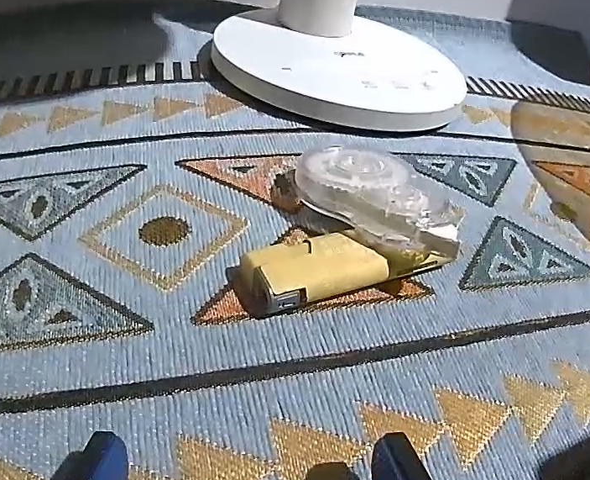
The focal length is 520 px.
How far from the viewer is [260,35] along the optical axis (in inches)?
11.64

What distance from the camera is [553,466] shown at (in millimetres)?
136

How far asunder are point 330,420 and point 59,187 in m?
0.140

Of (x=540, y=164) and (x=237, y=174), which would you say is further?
(x=540, y=164)

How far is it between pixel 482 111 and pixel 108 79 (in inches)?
8.96

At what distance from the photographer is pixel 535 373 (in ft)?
0.532

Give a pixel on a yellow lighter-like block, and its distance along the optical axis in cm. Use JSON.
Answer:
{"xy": [310, 274], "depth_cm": 16.2}

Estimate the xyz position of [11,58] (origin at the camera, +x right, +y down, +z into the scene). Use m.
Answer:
(-0.174, -0.121, 0.278)

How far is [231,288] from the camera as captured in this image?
168mm

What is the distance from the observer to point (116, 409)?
0.420 feet

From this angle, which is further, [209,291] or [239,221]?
[239,221]

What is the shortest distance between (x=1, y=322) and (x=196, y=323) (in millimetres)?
63

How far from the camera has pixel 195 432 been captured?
12.7cm

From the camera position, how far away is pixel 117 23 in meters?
0.323

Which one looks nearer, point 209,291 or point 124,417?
point 124,417

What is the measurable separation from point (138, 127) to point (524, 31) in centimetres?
38.3

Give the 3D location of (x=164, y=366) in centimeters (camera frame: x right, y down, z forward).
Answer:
(-3.7, 3.6, 14.1)

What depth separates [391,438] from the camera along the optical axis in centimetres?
10.8

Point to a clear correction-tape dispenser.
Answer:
(373,190)
